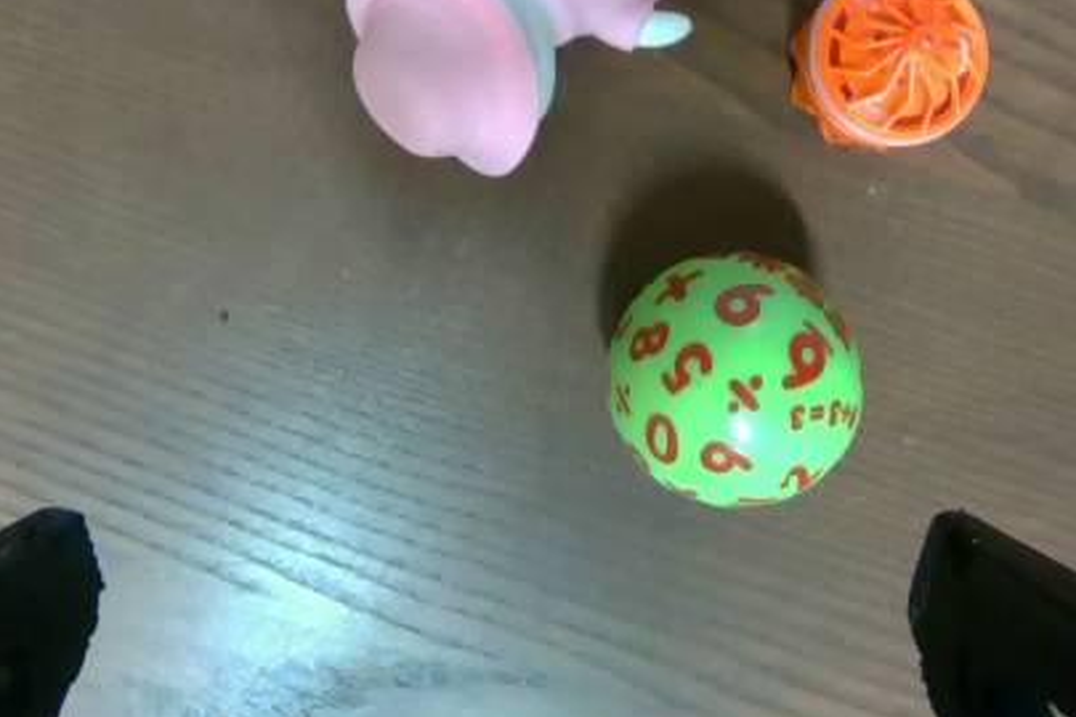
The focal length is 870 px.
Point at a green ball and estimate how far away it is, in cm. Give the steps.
Position in the image: (734, 359)
Endpoints: (613, 388), (859, 371)
Span in the image = √((859 - 613)² + (388 - 371)²) = 247 px
Actual span ≈ 6.0 cm
Depth = focal length · actual span / span in the image = 870 · 6.0 / 247 = 21.1 cm
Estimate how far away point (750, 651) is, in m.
0.27
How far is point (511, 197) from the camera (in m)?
0.26
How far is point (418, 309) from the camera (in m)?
0.26
